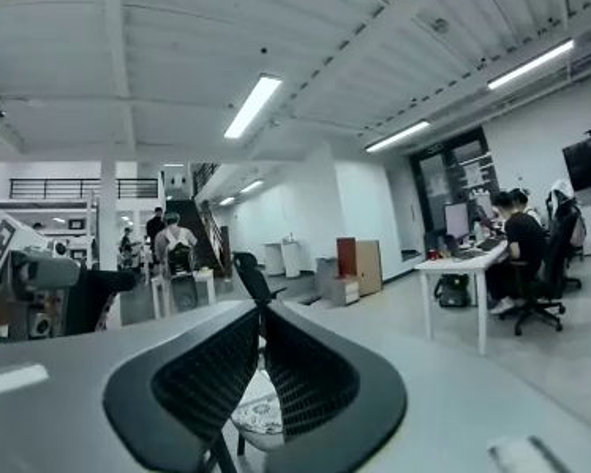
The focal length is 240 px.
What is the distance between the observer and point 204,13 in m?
1.204

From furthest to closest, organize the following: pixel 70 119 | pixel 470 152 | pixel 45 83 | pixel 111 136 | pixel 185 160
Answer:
pixel 470 152 > pixel 185 160 > pixel 111 136 > pixel 70 119 > pixel 45 83

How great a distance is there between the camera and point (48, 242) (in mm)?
224

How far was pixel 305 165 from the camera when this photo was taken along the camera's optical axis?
4.656m

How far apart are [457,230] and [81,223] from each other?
4.561m

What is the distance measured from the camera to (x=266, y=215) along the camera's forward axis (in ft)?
19.133

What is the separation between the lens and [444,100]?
297.9 cm

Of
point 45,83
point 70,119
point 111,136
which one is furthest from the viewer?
point 111,136

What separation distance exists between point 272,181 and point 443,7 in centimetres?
462.0

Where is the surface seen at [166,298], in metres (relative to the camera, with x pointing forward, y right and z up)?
(2.530, -1.439, -0.763)

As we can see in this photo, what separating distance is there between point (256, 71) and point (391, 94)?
200.9 centimetres

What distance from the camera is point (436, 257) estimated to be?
7.070 feet

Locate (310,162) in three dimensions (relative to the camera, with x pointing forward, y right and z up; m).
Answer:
(4.531, 0.318, 1.439)

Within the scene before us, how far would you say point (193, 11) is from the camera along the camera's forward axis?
116.4 cm

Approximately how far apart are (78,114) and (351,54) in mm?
3315

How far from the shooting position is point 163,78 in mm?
1843

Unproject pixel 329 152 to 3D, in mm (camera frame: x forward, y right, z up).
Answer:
(4102, 638, 1474)

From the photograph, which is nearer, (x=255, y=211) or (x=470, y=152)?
(x=470, y=152)

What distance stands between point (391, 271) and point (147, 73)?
16.344 ft

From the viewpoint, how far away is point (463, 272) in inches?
67.89

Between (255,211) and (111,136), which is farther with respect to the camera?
(255,211)

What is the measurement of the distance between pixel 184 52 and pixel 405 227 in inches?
202.50

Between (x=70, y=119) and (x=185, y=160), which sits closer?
(x=70, y=119)
